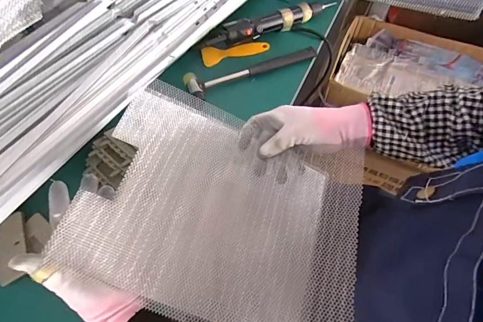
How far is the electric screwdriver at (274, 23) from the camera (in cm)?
62.3
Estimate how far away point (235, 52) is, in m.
0.616
